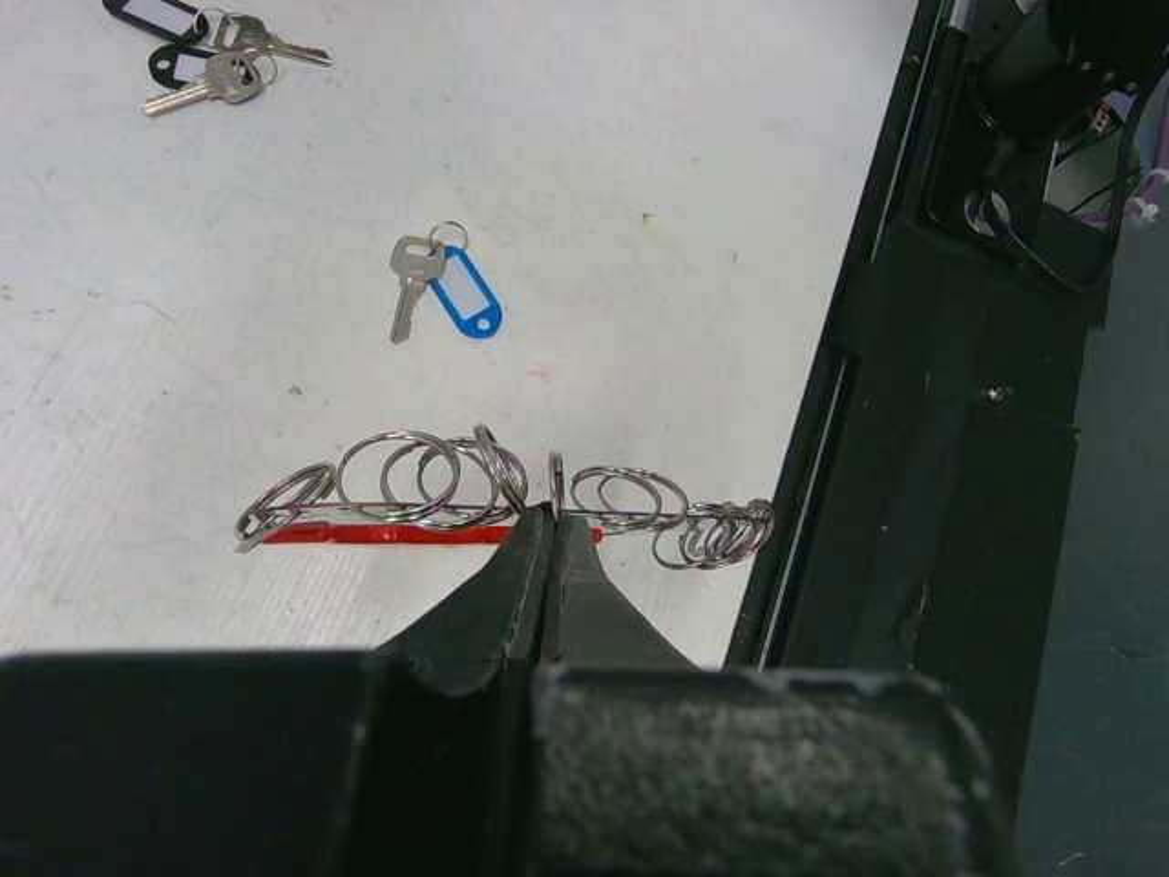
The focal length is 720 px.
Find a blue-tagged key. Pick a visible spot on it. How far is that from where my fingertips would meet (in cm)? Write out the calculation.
Where the fingertips would meet: pixel (556, 529), depth ≈ 14.9 cm
Blue-tagged key: pixel (464, 293), depth ≈ 33.4 cm
Ahead = object depth − fingertip depth = 33.4 − 14.9 = 18.5 cm
Right of the fingertips ≈ -4.9 cm
Down from the fingertips ≈ -8.8 cm
Straight-line distance = √(ahead² + right² + down²) = √(18.5² + (-4.9)² + (-8.8)²) = 21.1 cm
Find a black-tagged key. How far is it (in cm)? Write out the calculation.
Location: (176, 64)
Edge pixels: (151, 59), (202, 72)
Size in pixels = √((202 − 151)² + (72 − 59)²) = 53 px
Physical size ≈ 2.3 cm
Distance from the camera = focal length × physical size ÷ size in pixels = 720 × 2.3 ÷ 53 = 31.2 cm
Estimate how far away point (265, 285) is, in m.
0.318
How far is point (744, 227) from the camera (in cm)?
37.4
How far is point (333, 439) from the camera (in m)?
0.310
